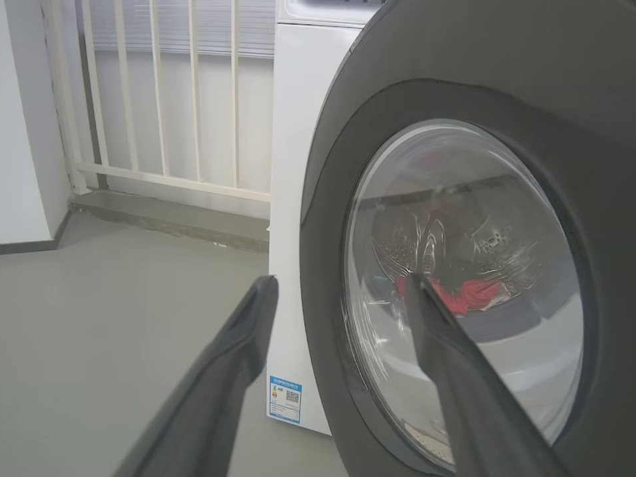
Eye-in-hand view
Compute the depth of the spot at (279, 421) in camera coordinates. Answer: 66.5 centimeters
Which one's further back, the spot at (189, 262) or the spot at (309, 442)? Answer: the spot at (189, 262)
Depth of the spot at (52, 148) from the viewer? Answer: 132.9 centimeters
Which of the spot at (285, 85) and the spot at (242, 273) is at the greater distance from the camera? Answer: the spot at (242, 273)
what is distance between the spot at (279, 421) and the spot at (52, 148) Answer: 140.7 centimeters
